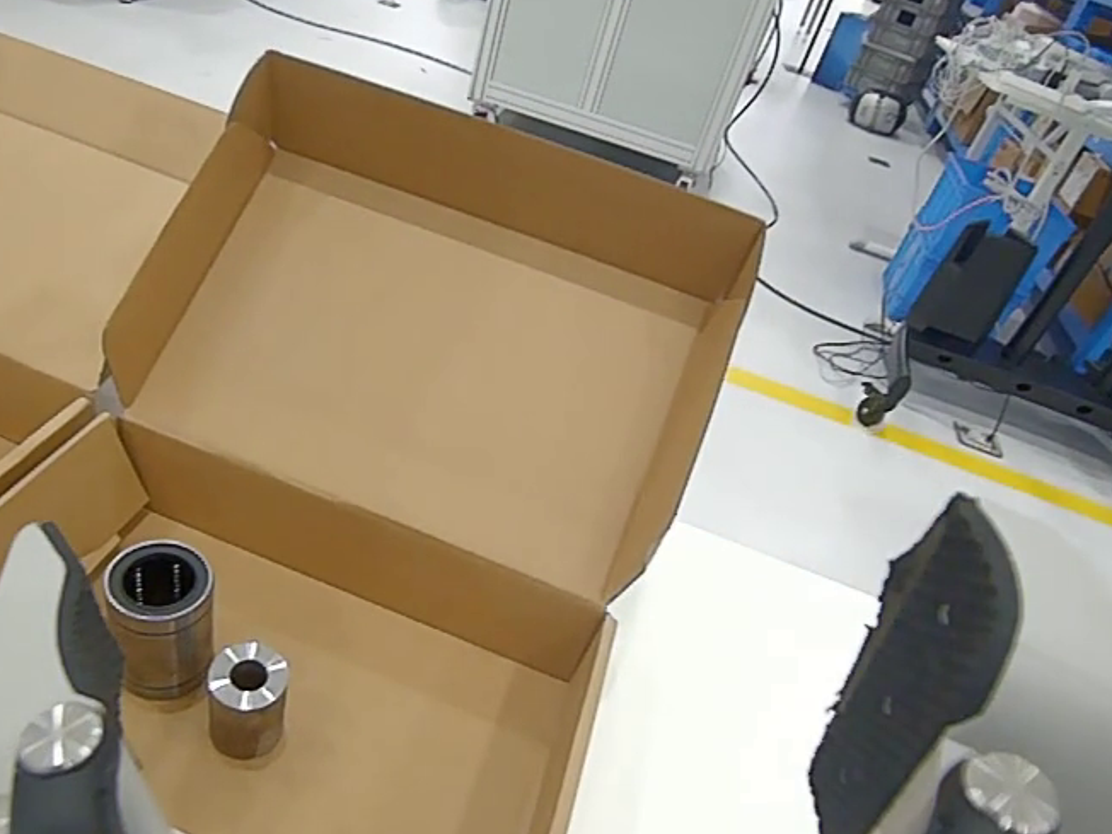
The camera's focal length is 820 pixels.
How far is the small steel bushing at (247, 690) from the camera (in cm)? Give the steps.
Physical size ≈ 6.1 cm
Edge pixels: (239, 759), (253, 642)
Size in the image = √((253 - 239)² + (759 - 642)²) = 118 px
Distance = focal length × physical size / size in the image = 820 × 6.1 / 118 = 42.4 cm
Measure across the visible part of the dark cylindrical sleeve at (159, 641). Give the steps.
Physical size ≈ 8.5 cm
Edge pixels: (157, 539), (161, 701)
Size in the image = √((161 - 157)² + (701 - 539)²) = 162 px
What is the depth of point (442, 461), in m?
0.468
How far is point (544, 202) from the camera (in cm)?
49.0
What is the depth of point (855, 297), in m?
2.582
